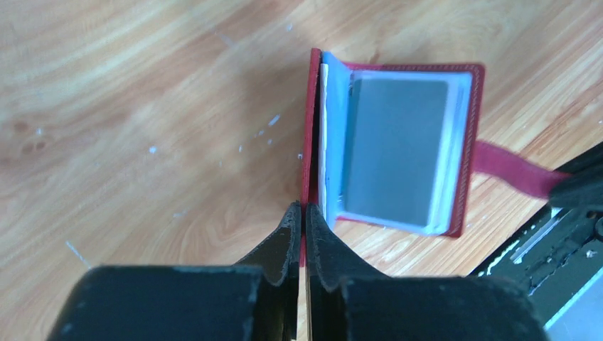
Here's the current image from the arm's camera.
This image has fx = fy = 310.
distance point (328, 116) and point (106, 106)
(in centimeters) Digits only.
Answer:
11.4
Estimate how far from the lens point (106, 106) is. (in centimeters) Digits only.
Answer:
15.7
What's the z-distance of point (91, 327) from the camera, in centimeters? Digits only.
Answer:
3.0
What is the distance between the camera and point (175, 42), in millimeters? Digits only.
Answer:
161
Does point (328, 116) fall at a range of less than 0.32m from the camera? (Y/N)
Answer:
Y
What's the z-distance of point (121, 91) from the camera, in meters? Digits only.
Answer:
0.158
